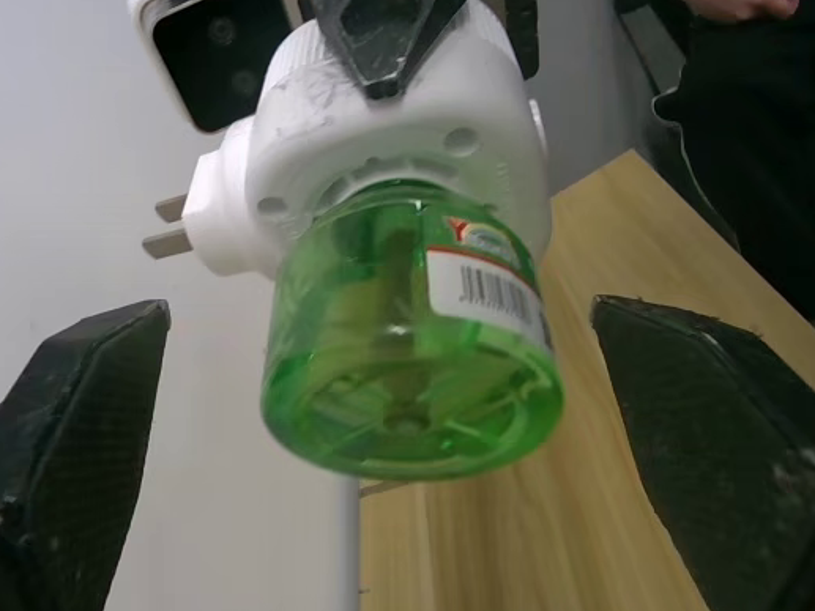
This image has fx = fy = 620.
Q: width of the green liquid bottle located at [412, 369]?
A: around 4cm
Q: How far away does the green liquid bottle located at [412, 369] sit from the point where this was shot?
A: around 8cm
